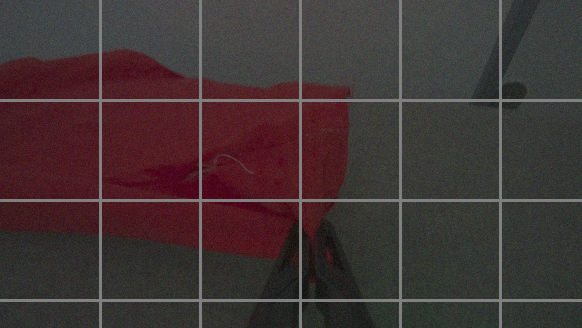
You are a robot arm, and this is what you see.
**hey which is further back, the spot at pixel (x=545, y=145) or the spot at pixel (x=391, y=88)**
My answer is the spot at pixel (x=391, y=88).

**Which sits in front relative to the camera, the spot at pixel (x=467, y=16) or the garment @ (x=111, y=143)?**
The garment @ (x=111, y=143) is closer to the camera.

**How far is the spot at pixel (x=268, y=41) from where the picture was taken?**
342 mm from the camera.

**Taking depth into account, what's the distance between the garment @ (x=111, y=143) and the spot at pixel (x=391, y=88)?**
Around 307 mm.

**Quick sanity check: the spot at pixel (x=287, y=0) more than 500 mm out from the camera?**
No

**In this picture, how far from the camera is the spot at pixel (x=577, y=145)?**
Looks like 210 mm.

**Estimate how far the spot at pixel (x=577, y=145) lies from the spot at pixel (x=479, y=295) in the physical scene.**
Around 168 mm.

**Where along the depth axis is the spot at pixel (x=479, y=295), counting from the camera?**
The spot at pixel (x=479, y=295) sits about 144 mm away.

